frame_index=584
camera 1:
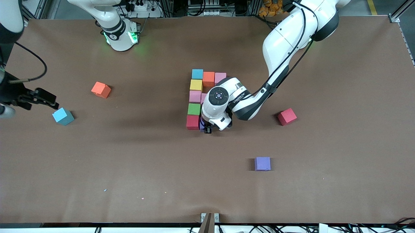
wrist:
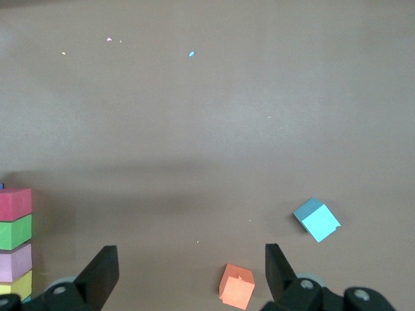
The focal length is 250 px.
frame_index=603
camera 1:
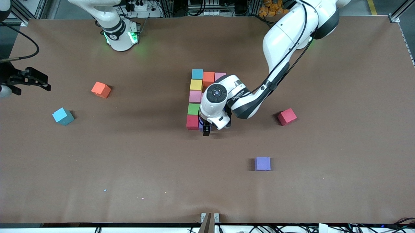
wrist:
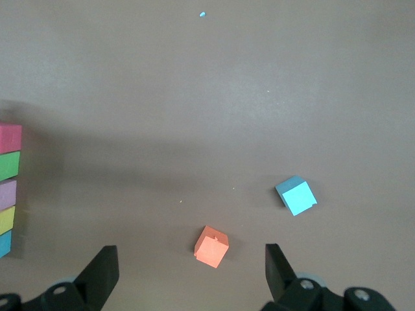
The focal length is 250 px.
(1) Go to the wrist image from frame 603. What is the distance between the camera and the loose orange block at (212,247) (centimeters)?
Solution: 56.6 cm
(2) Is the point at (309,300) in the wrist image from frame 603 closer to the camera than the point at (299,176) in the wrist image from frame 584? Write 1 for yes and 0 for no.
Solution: 1
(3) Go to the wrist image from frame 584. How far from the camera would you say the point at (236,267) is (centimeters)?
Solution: 58.2 cm
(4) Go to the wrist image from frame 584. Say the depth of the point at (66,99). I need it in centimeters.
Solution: 56.7 cm
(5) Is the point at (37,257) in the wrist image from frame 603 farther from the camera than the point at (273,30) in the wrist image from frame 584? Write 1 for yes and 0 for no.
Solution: 1
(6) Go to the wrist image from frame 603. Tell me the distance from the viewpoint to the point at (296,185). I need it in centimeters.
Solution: 55.2 cm
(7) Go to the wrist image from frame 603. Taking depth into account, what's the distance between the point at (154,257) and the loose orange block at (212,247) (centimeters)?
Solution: 16.9 cm
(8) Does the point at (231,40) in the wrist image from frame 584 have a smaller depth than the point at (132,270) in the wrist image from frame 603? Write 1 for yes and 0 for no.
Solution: 1
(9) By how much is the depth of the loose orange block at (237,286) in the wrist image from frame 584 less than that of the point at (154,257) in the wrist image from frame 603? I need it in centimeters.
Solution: 10.3 cm
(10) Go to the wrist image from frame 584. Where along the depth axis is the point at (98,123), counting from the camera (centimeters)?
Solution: 57.0 cm
